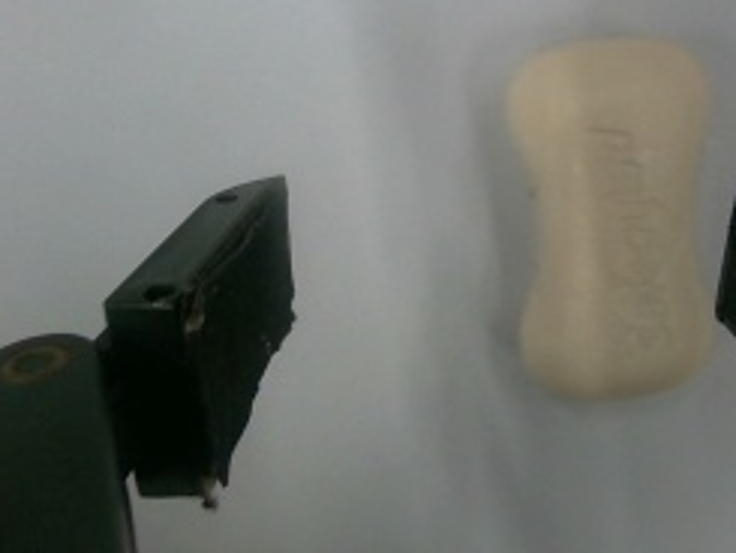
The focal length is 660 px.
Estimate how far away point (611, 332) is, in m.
0.16
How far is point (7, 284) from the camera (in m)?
0.18
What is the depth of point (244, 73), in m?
0.17
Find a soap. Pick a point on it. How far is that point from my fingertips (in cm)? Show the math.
Where the fingertips would meet: pixel (492, 230), depth ≈ 11.2 cm
Soap: pixel (617, 220), depth ≈ 15.3 cm
Forward = object depth - fingertip depth = 15.3 - 11.2 = 4.1 cm
Right of the fingertips ≈ 3.2 cm
Down from the fingertips ≈ 0.0 cm
Distance = √(forward² + right² + down²) = √(4.1² + 3.2² + 0.0²) = 5.2 cm
